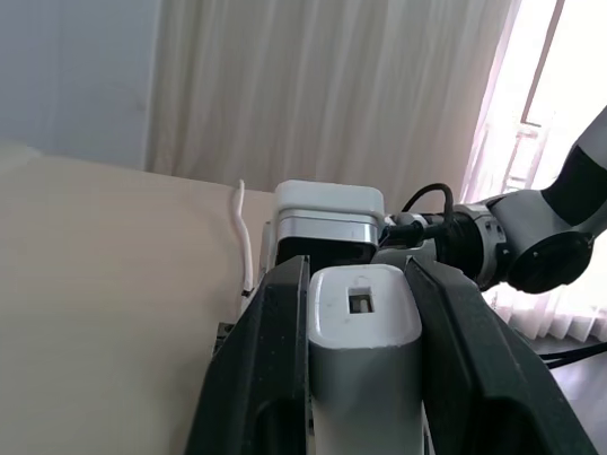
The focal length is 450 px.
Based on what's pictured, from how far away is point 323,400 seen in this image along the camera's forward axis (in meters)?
0.081

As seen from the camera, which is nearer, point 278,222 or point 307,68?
point 278,222

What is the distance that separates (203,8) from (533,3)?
95.3 centimetres

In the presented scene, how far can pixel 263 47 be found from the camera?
49.03 inches

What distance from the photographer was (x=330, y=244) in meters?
0.174

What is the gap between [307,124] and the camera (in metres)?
1.329

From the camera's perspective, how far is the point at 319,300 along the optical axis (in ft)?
0.288

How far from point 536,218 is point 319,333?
268mm

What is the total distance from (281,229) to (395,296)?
0.092 m

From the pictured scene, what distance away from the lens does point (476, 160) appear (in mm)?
1461

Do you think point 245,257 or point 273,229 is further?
point 245,257

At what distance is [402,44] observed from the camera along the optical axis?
1267 millimetres

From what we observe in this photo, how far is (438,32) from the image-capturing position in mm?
1256

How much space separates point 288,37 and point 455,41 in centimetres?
47.4

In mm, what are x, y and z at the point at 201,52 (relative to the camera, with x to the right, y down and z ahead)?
(-293, -505, 1292)

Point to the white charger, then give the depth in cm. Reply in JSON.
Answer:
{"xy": [366, 344], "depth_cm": 7.6}

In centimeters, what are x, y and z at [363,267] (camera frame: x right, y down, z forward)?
(1.3, 0.9, 9.9)

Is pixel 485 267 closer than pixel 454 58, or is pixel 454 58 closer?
pixel 485 267
